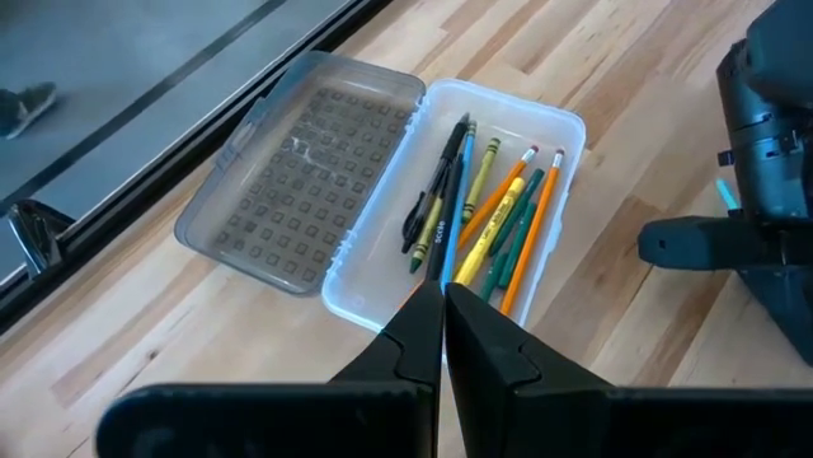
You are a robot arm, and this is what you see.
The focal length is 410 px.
From the gripper, is the green crayon at (517,210) toward the right or left edge of the image?
right
fingertips to the right of the yellow pen at (473,262)? True or false?
false
Could you work out how the green crayon at (517,210) must move to reach the blue pencil at (447,272), in terms of the camera's left/right, up/down and forward/back?
left 57 mm, down 46 mm, back 28 mm
With a forward move of 80 mm, do the fingertips end up short of where they'd be level with the yellow pen at (473,262)? True or false?
true
